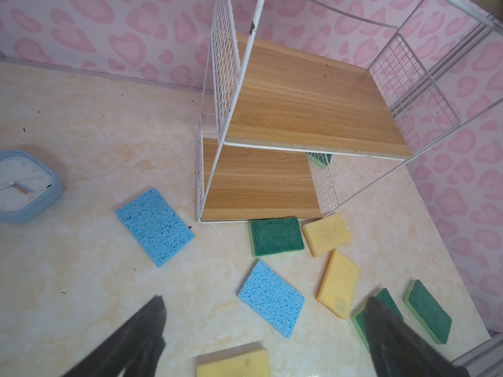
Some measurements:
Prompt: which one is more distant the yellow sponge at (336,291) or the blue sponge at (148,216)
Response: yellow sponge

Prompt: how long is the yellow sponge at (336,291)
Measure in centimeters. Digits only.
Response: 11.3

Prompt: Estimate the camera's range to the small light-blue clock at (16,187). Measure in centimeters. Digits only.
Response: 31.5

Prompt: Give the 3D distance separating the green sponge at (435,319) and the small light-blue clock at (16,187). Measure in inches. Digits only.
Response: 33.6

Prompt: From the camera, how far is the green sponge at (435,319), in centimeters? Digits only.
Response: 50.2

